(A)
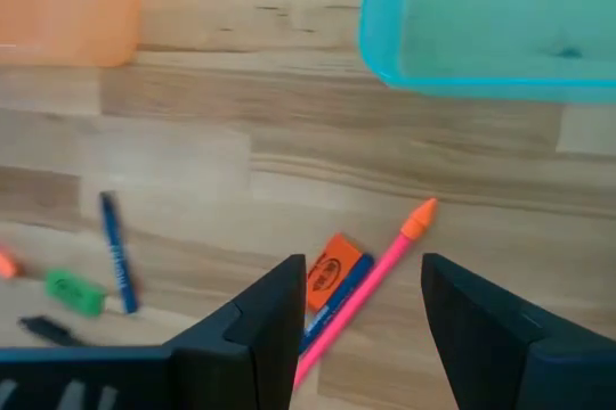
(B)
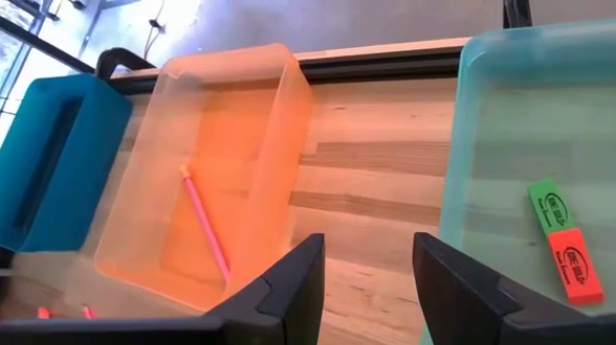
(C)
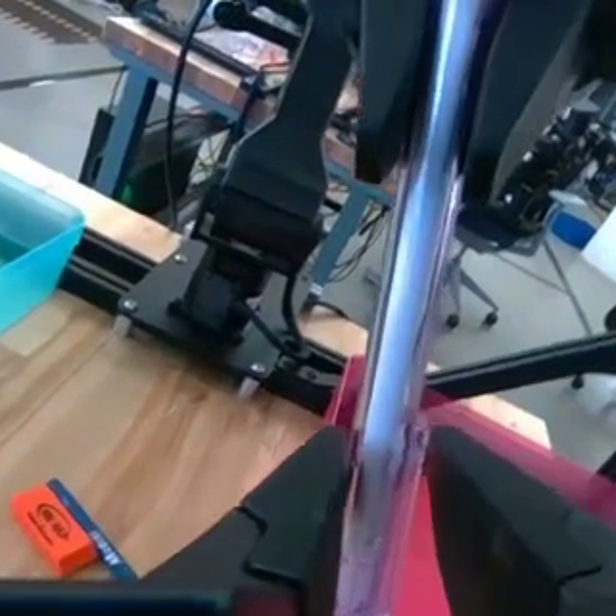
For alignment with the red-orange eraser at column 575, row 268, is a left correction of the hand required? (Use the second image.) nope
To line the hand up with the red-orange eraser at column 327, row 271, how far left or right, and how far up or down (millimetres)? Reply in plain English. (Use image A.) It needs 15 mm to the left and 57 mm down.
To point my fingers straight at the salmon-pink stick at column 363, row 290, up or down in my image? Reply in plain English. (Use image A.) Down, as the camera sees it.
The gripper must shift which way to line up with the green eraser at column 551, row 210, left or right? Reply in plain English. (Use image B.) Right, that's it.
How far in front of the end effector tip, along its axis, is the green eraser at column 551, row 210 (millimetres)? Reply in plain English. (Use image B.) Looks like 129 mm.
